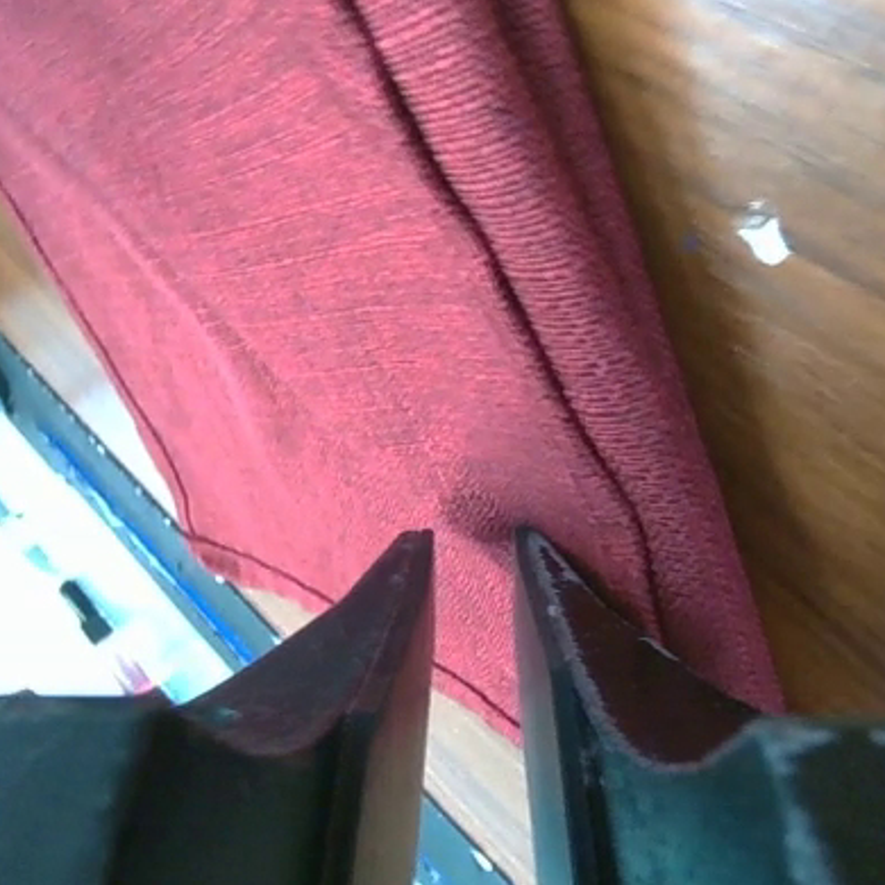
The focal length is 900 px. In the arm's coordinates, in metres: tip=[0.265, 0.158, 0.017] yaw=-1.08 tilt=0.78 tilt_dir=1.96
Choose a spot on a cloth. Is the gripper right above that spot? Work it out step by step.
Cloth: pixel (282, 121)
Where the gripper would land: (492, 530)
Offset right in the picture ≈ -0.042 m
Offset up in the picture ≈ 0.059 m
Picture right, in the arm's axes = (cos(yaw), sin(yaw)) = (cos(-1.08), sin(-1.08)) = (0.471, -0.882)
Picture up, in the arm's axes = (-sin(yaw), cos(yaw)) = (0.882, 0.471)
Move = offset right * picture right + offset up * picture up = -0.042 * (0.471, -0.882) + 0.059 * (0.882, 0.471) = (0.032, 0.065) m
New position = tip + move = (0.265, 0.158) + (0.032, 0.065) = (0.297, 0.223) m
Length of the move = sqrt(0.032^2 + 0.065^2) = 0.072 m
Lined up (within 0.02 m)? 0.072 >= 0.02, so no
